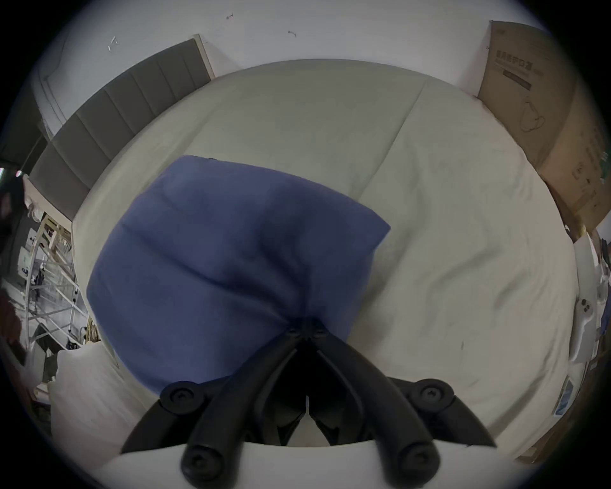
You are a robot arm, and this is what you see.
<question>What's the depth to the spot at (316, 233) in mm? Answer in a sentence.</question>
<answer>The camera is separated from the spot at (316, 233) by 133 mm.</answer>
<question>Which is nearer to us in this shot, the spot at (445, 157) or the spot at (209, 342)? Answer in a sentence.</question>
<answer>Of the spot at (445, 157) and the spot at (209, 342), the lower depth value goes to the spot at (209, 342).</answer>
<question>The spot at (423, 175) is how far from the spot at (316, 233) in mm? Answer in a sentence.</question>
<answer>The spot at (316, 233) and the spot at (423, 175) sit about 131 mm from each other.</answer>
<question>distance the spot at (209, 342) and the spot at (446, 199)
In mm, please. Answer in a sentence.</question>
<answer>Taking depth into account, the spot at (209, 342) and the spot at (446, 199) are 242 mm apart.</answer>
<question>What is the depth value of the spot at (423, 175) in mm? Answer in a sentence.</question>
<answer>The range from the camera to the spot at (423, 175) is 152 mm.</answer>
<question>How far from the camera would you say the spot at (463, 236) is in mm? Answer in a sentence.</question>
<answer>The camera's distance to the spot at (463, 236) comes out to 121 mm.</answer>
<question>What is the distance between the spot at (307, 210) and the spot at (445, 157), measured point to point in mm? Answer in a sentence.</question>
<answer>A straight line from the spot at (307, 210) to the spot at (445, 157) would be 193 mm long.</answer>
